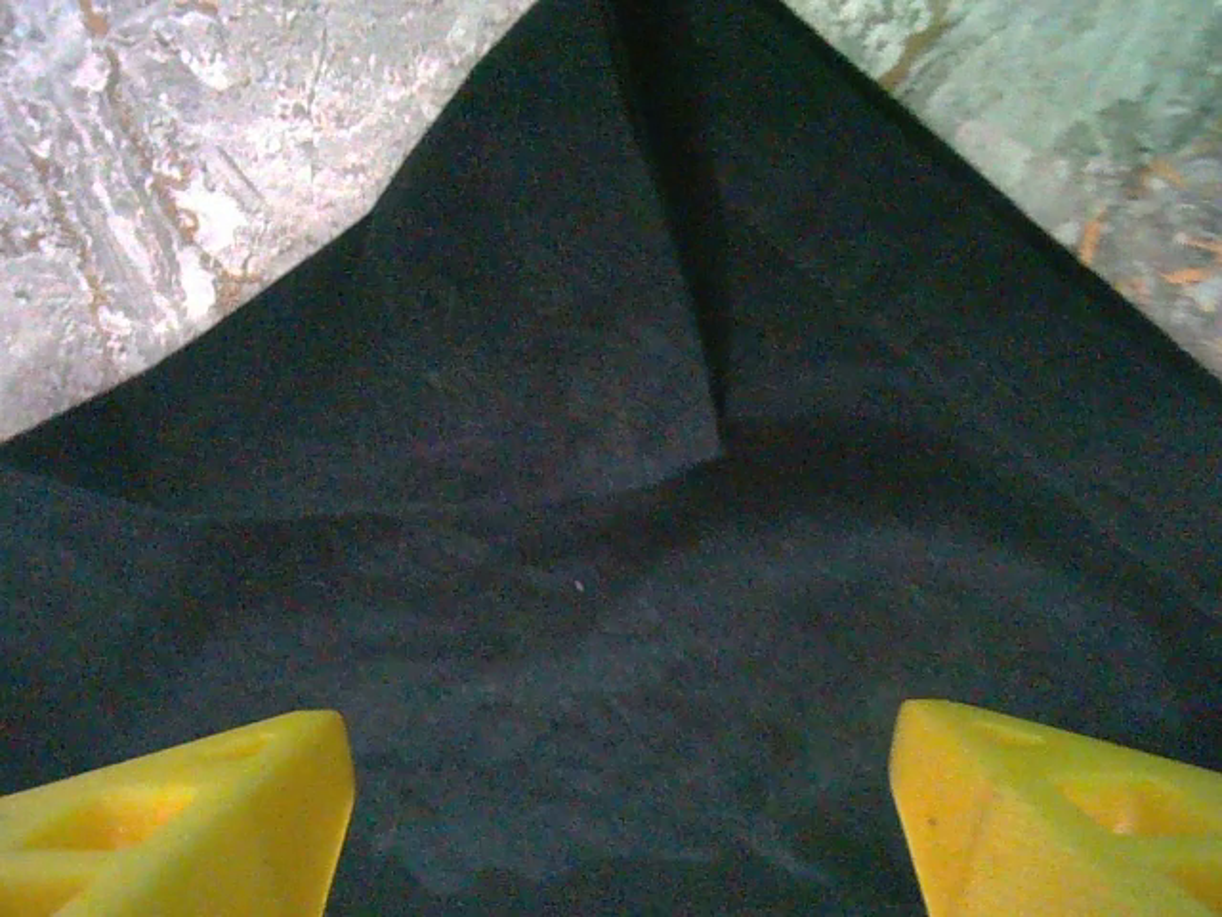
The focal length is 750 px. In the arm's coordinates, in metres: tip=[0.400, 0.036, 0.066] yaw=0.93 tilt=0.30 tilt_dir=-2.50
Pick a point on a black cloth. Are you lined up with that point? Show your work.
Black cloth: at (690, 434)
Where the gripper would land: (694, 562)
Error right in the picture ≈ -0.001 m
Error up in the picture ≈ 0.025 m
Picture right, in the arm's axes = (cos(yaw), sin(yaw)) = (cos(0.93), sin(0.93)) = (0.598, 0.802)
Picture up, in the arm's axes = (-sin(yaw), cos(yaw)) = (-0.802, 0.598)
Move = error right × picture right + error up × picture up = -0.001 × (0.598, 0.802) + 0.025 × (-0.802, 0.598) = (-0.021, 0.014) m
Goal = tip + move = (0.400, 0.036) + (-0.021, 0.014) = (0.379, 0.050) m
Length of the move = √((-0.021)² + 0.014²) = 0.025 m
Lined up (within 0.02 m)? 0.025 ≥ 0.02, so no
